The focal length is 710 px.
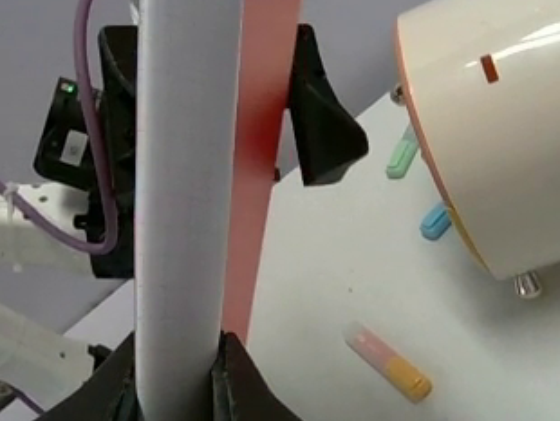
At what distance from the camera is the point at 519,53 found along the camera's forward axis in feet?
1.679

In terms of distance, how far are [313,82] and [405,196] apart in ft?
1.450

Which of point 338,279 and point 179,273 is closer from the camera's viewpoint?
point 179,273

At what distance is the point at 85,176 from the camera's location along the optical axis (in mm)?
493

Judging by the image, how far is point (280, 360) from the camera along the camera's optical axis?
0.775m

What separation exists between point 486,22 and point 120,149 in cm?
29.8

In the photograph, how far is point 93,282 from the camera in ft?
3.336

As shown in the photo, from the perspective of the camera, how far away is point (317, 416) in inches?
27.69

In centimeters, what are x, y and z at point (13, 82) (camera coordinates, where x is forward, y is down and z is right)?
(83.3, -15.4, -31.9)

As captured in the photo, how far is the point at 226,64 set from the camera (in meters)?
0.108

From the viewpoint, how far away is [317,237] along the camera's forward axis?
0.875 meters

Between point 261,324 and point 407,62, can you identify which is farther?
point 261,324

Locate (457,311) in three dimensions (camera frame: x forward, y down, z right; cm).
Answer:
(69.7, 9.9, 17.1)

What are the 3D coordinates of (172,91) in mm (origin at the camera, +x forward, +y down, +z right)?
(105, -18, -16)

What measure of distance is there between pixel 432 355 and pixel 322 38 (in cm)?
47.5

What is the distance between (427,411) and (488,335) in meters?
0.090

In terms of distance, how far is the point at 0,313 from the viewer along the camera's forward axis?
25.27 inches

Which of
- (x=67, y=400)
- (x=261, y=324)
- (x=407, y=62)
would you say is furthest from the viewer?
(x=261, y=324)

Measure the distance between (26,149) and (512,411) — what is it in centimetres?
63.2

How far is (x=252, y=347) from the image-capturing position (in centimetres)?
81.2

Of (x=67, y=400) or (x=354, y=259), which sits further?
(x=354, y=259)

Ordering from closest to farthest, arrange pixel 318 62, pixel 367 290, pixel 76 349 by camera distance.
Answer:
pixel 318 62 → pixel 76 349 → pixel 367 290

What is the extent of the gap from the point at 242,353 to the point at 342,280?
2.258 feet
